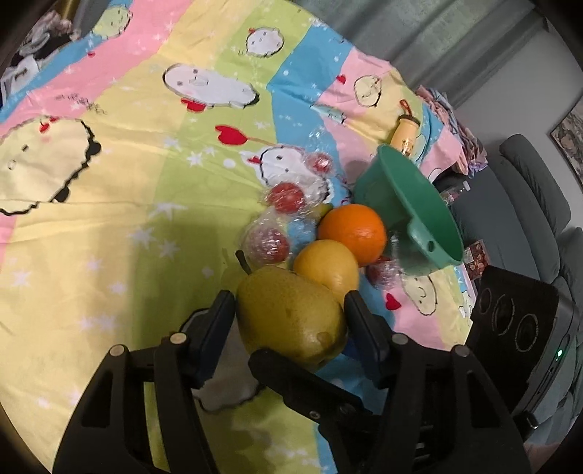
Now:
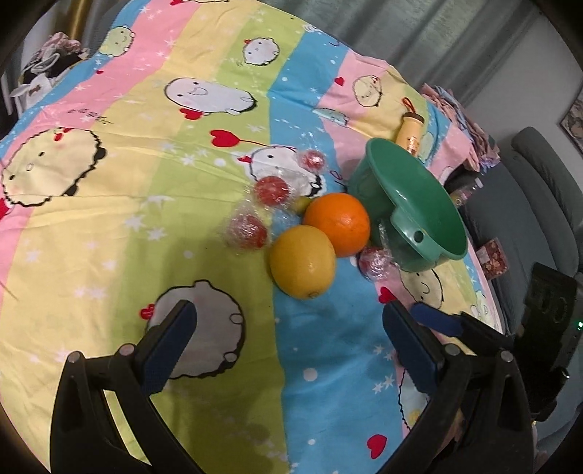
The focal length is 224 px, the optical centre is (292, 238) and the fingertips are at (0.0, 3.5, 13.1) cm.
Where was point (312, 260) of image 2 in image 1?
[340, 274]
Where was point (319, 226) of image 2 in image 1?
[341, 240]
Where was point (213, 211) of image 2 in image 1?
[229, 221]
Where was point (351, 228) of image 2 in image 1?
[372, 242]
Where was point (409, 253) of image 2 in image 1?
[415, 261]
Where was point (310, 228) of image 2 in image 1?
[334, 242]
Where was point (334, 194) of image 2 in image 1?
[350, 203]
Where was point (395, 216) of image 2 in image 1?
[411, 227]
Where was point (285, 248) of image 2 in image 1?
[313, 265]
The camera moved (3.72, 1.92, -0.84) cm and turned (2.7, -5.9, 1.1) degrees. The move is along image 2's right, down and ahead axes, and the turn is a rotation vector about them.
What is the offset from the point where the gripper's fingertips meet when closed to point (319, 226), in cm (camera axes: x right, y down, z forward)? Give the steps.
In image 1: (341, 240)
Lens distortion: small
Corrected for the turn = (341, 240) rotated by (-2.7, 5.9, -1.1) degrees = (366, 250)
Parallax in x = 366 - 319 = 47 px
Pixels from centre = 366 - 292 = 74 px
Depth = (focal length * move right - pixels from centre * move ahead) / parallax = (224 * 3.72 - 74 * (-0.84)) / 47 = (833.28 - (-62.16)) / 47 = 895.44 / 47 = 19.1 cm
Right of the camera = (x - centre x) * depth / focal length = (319 - 292) * 19.1 / 224 = 2.3 cm
Down from the camera = (y - centre y) * depth / focal length = (226 - 238) * 19.1 / 224 = -1.0 cm
From the fingertips = (right, down, depth) - fingertips = (2.3, -1.0, 19.1) - (0.0, 3.5, 13.1) = (2.3, -4.5, 6.0) cm
Between the fingers? no
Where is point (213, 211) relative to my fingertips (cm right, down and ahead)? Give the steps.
In image 1: (229, 221)
Lens distortion: small
Corrected for the turn = (229, 221) rotated by (-2.7, 5.9, -1.1) degrees = (253, 233)
Parallax in x = 253 - 213 = 40 px
Pixels from centre = 253 - 292 = -39 px
Depth = (focal length * move right - pixels from centre * move ahead) / parallax = (224 * 3.72 - (-39) * (-0.84)) / 40 = (833.28 - 32.76) / 40 = 800.52 / 40 = 20.0 cm
Right of the camera: about -7.4 cm
Down from the camera: about -2.5 cm
From the fingertips = (right, down, depth) - fingertips = (-7.4, -2.5, 20.0) - (0.0, 3.5, 13.1) = (-7.4, -6.0, 6.9) cm
Between the fingers? no
